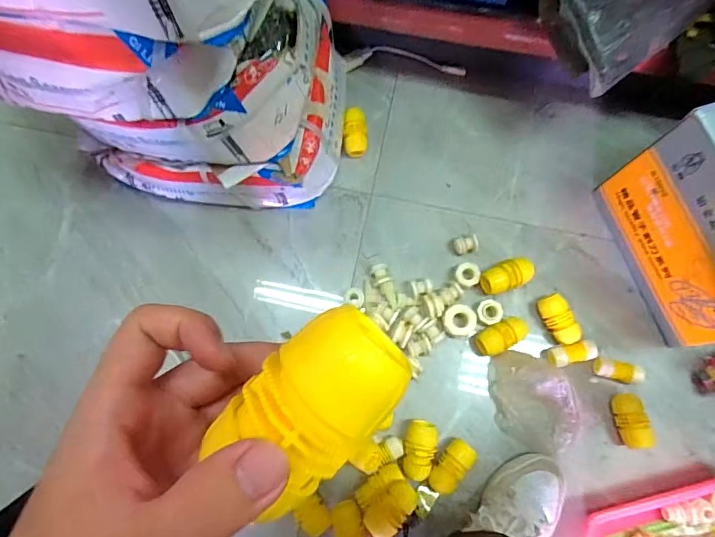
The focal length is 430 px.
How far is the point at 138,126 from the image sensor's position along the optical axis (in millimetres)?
531

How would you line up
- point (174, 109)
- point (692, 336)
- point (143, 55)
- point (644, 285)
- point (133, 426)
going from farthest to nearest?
point (644, 285) > point (692, 336) > point (174, 109) > point (143, 55) > point (133, 426)

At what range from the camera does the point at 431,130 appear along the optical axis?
77.8cm

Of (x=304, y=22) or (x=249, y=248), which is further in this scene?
(x=249, y=248)

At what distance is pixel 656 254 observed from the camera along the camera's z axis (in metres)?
0.66

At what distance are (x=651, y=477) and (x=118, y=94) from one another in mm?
890

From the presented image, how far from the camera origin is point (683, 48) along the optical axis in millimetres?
624

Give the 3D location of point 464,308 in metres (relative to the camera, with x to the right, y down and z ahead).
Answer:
(0.172, 0.064, 0.695)

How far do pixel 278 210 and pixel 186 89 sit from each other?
0.29 metres

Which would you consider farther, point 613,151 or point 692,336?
point 613,151

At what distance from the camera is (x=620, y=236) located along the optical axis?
0.74 metres

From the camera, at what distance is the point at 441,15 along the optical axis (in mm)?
724

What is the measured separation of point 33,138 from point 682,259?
1.09 m

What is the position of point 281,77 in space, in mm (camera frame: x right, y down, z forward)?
(-97, -242, 546)

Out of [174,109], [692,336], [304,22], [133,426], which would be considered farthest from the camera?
[692,336]

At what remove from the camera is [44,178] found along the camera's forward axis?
2.520 feet

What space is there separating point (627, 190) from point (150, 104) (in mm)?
686

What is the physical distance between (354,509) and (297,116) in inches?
22.43

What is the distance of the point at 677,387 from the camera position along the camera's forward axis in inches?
27.20

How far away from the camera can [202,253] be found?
75.2cm

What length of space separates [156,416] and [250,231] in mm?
613

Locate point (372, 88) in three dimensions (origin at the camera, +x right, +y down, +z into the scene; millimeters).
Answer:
(27, -333, 796)

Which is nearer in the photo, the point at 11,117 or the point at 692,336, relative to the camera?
the point at 692,336
